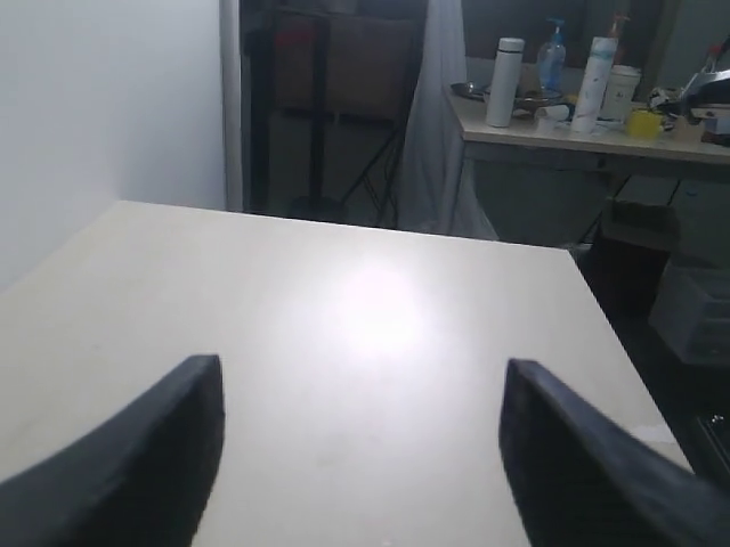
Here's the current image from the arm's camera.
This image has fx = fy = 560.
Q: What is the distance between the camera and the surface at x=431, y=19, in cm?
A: Somewhere near 202.6 cm.
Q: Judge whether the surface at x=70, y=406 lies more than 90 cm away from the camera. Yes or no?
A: No.
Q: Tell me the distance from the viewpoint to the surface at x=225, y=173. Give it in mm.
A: The camera is 1405 mm from the surface at x=225, y=173.
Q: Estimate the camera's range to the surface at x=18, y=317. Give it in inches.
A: It's roughly 23.1 in from the lens.
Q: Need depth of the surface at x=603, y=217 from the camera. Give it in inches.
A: 83.2 in from the camera.
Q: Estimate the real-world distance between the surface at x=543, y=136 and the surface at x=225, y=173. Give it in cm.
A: Straight line: 84.0 cm.
